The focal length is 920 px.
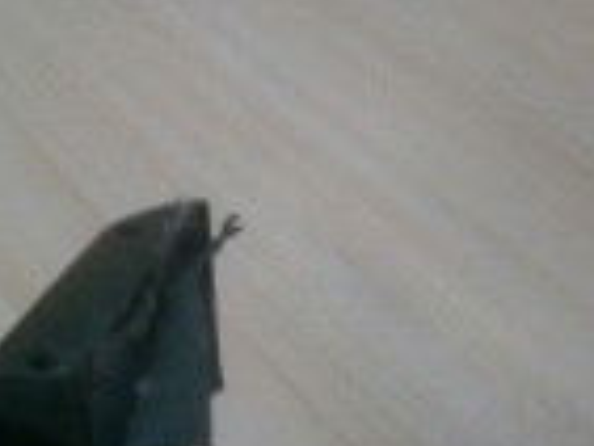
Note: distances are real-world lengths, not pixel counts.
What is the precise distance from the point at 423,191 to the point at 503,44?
0.121ft

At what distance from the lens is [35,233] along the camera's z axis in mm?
164

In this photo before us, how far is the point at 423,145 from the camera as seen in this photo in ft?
0.533

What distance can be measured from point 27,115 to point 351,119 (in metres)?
0.061

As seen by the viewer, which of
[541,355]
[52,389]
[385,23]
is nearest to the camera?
[52,389]

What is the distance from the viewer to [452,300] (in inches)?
5.73

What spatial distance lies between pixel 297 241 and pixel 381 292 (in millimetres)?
17

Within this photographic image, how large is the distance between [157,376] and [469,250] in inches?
3.15

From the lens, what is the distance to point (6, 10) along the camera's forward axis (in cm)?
19.4

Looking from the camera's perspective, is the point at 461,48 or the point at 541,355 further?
the point at 461,48

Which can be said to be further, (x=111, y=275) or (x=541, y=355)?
(x=541, y=355)

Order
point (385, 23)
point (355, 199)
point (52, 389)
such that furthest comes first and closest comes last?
point (385, 23)
point (355, 199)
point (52, 389)

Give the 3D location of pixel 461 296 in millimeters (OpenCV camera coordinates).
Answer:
(27, 12, 146)

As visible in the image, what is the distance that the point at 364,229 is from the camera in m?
0.155

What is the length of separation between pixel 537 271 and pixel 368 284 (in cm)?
2.7

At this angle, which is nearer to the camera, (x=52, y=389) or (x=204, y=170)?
(x=52, y=389)

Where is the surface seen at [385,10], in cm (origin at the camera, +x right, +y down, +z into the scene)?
(1.8, -4.2, 18.1)

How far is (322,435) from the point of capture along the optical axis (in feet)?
0.451

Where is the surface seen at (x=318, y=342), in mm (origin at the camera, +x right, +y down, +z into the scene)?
(4, 19, 145)

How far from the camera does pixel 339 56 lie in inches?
6.92

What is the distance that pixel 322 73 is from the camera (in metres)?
0.174

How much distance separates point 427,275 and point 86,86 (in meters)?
0.077

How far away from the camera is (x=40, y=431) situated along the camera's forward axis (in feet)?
0.224
